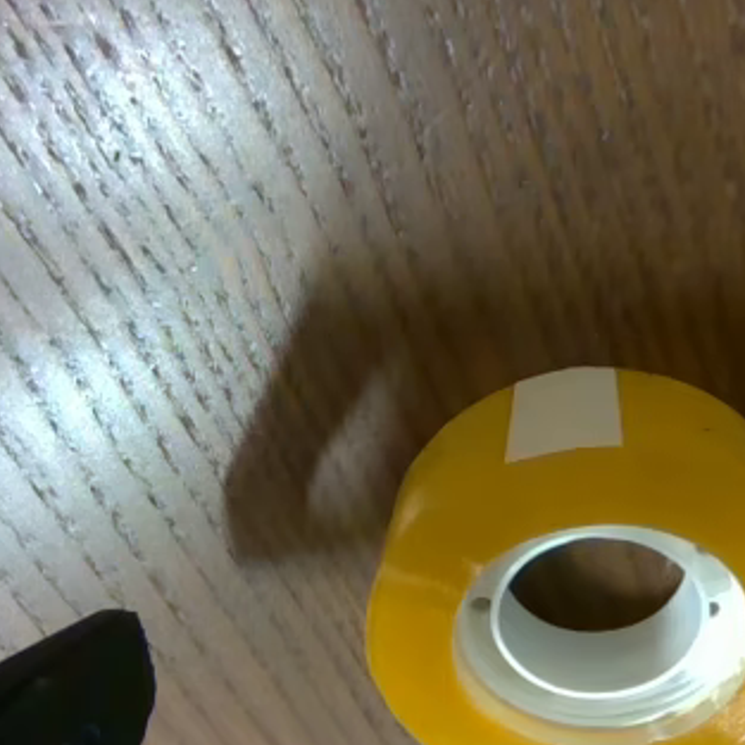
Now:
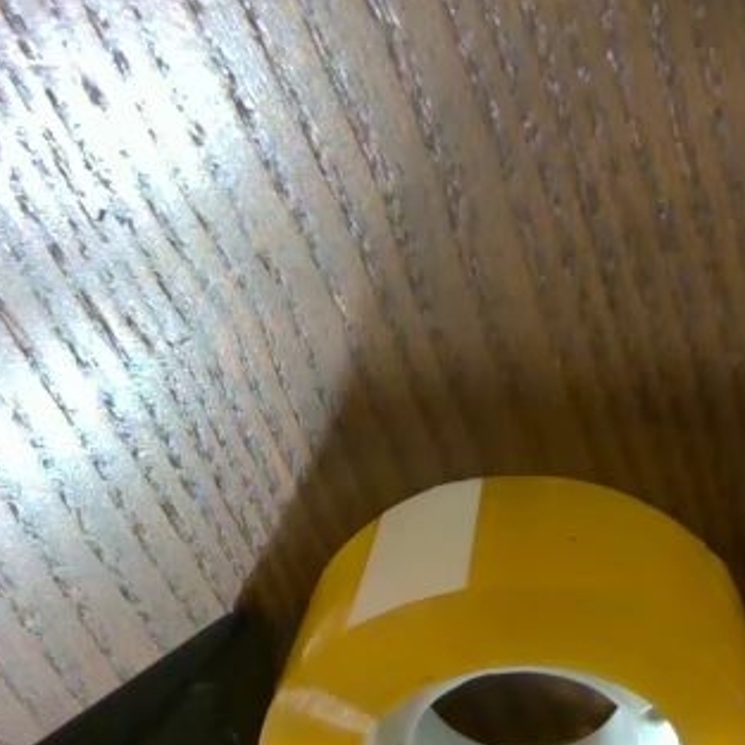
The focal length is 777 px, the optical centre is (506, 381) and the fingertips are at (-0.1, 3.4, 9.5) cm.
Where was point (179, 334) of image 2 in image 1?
[188, 260]
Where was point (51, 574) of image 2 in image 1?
[87, 484]
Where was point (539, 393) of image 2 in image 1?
[503, 305]
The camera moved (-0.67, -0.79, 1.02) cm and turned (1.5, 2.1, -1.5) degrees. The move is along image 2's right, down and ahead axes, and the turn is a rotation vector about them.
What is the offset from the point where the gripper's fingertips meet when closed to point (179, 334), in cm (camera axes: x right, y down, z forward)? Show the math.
Same point in image 1: (188, 260)
Lens distortion: small
Corrected for the turn = (188, 260) rotated by (-1.5, -2.1, 1.5) degrees = (159, 270)
Parallax in y = 270 − 334 = -64 px
Pixels from centre = 270 − 381 = -111 px
Depth = (focal length × move down − pixels from centre × move ahead) / parallax = (777 × (-0.79) − (-111) × 1.02) / (-64) = (-613.83 − (-113.22)) / (-64) = -500.61 / (-64) = 7.8 cm
Right of the camera = (x − centre x) × depth / focal length = (179 − 506) × 7.8 / 777 = -3.3 cm
Down from the camera = (y − centre y) × depth / focal length = (334 − 381) × 7.8 / 777 = -0.5 cm
From the fingertips = (right, down, depth) − fingertips = (-3.3, -0.5, 7.8) − (-0.1, 3.4, 9.5) = (-3.2, -3.9, -1.7) cm
Is that point where the fingertips would close? no
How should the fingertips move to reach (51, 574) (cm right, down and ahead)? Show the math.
Same point in image 1: (87, 484)
Lens distortion: small
Corrected for the turn = (87, 484) rotated by (-1.5, -2.1, 1.5) degrees = (45, 495)
Parallax in y = 495 − 574 = -79 px
Pixels from centre = 495 − 381 = 114 px
Depth = (focal length × move down − pixels from centre × move ahead) / parallax = (777 × (-0.79) − 114 × 1.02) / (-79) = (-613.83 − 116.28) / (-79) = -730.11 / (-79) = 9.2 cm
Right of the camera = (x − centre x) × depth / focal length = (51 − 506) × 9.2 / 777 = -5.4 cm
Down from the camera = (y − centre y) × depth / focal length = (574 − 381) × 9.2 / 777 = 2.3 cm
From the fingertips = (right, down, depth) − fingertips = (-5.4, 2.3, 9.2) − (-0.1, 3.4, 9.5) = (-5.3, -1.1, -0.3) cm
Is that point where the fingertips would close? no
